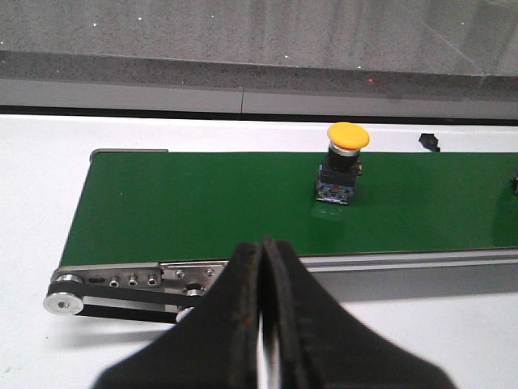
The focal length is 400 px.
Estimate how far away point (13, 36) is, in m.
0.551
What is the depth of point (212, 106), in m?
0.614
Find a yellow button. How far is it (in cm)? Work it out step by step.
Location: (346, 135)
Opposite edges: (329, 136), (368, 136)
Size in pixels = 368 - 329 = 39 px
Real size ≈ 3.5 cm
Depth = focal length × real size / size in pixels = 400 × 3.5 / 39 = 35.9 cm
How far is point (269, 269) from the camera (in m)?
0.106
